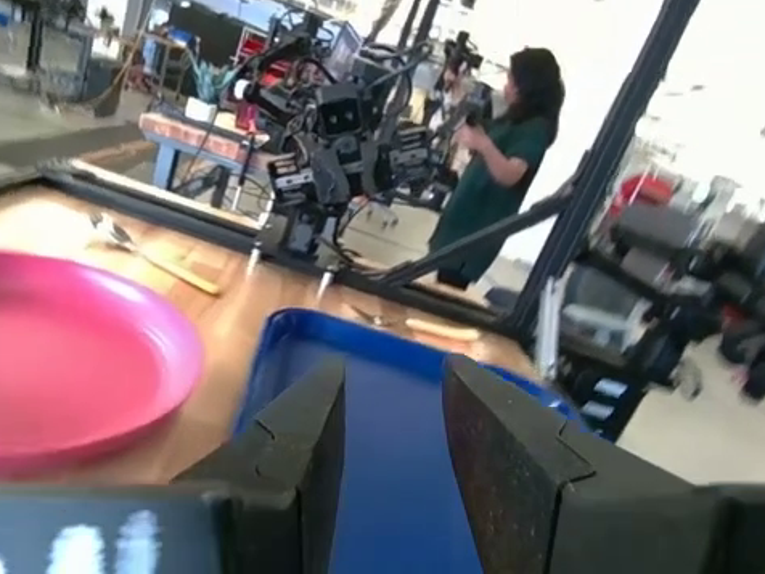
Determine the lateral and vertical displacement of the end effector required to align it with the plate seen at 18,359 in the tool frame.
left: 257mm / down: 123mm
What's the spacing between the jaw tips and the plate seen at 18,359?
roughly 374mm
